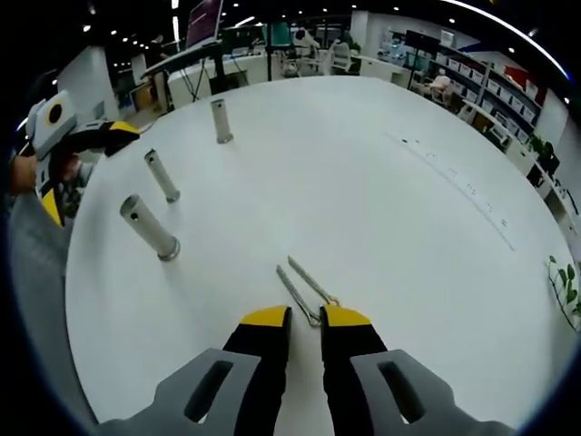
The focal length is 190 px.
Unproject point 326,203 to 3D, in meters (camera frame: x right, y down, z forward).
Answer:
(0.025, -0.018, 0.179)

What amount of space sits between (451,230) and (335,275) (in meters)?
0.146

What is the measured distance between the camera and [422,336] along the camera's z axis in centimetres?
10.4

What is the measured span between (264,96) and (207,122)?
0.163 metres

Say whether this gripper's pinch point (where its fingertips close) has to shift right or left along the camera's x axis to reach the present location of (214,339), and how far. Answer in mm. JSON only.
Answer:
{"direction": "left", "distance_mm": 63}

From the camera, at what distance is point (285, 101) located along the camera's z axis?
0.357 meters

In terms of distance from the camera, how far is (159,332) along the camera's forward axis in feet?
0.327

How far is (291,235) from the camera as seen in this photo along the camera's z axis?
15.7 cm

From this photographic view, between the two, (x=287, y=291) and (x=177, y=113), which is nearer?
(x=287, y=291)

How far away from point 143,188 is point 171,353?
21.1 cm

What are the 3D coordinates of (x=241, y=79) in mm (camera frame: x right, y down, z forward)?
(-618, -1510, 1553)

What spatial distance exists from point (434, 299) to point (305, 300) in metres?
0.108

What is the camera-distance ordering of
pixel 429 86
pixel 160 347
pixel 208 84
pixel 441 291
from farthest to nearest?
1. pixel 429 86
2. pixel 208 84
3. pixel 441 291
4. pixel 160 347

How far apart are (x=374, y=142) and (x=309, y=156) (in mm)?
114

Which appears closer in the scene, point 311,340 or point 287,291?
point 311,340

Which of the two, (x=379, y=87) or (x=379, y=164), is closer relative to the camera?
(x=379, y=164)

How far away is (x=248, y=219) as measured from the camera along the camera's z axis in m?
0.166

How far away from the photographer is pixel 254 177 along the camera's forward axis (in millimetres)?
200

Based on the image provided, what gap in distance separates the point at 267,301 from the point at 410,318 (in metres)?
0.108

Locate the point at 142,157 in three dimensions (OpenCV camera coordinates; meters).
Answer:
(-0.287, -0.117, 0.244)

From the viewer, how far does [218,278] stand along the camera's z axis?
0.435 ft

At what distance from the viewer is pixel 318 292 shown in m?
0.129

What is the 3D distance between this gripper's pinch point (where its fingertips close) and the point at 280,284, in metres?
0.026

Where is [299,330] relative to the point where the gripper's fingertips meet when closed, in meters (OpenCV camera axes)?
(-0.005, 0.010, -0.013)

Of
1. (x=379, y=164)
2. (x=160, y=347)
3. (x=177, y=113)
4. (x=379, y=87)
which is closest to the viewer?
(x=160, y=347)

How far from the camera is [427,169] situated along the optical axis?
0.225m

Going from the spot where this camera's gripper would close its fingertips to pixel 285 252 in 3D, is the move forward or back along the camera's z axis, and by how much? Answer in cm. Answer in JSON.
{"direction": "forward", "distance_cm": 2.3}
